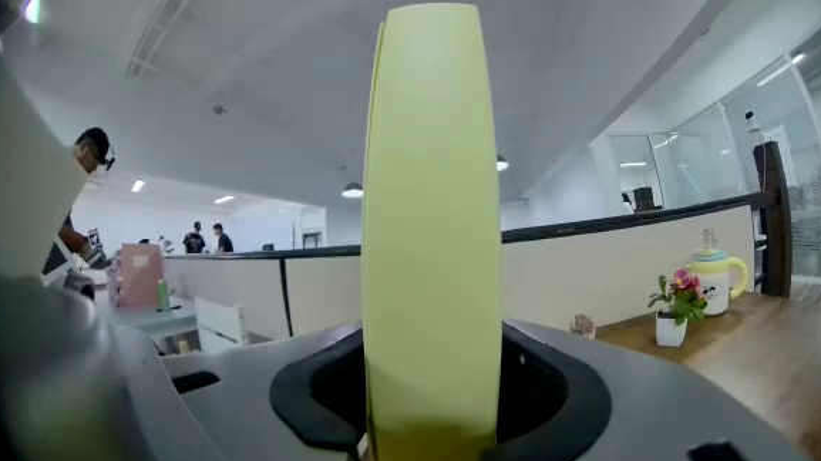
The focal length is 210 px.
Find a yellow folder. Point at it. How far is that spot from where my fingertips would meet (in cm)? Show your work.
Where the fingertips would meet: at (424, 315), depth ≈ 10.7 cm
Yellow folder: at (431, 189), depth ≈ 7.3 cm
Ahead = object depth - fingertip depth = 7.3 - 10.7 = -3.4 cm
Right of the fingertips ≈ 0.5 cm
Down from the fingertips ≈ -6.1 cm
Distance = √(ahead² + right² + down²) = √((-3.4)² + 0.5² + (-6.1)²) = 7.0 cm
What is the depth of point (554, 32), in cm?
224.3
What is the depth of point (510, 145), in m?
5.05
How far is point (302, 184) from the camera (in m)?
4.57
